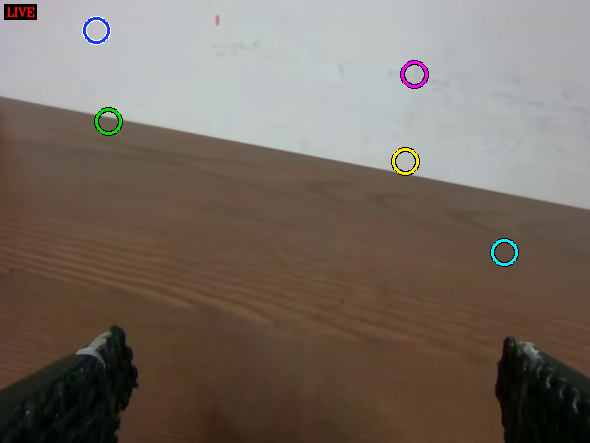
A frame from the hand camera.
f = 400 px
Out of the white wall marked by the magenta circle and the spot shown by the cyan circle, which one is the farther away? white wall marked by the magenta circle
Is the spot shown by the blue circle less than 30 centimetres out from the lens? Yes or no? No
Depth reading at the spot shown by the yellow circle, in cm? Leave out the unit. 60.6
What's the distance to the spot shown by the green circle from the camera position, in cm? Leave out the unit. 63.1
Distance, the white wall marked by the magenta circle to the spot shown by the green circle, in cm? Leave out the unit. 46.3
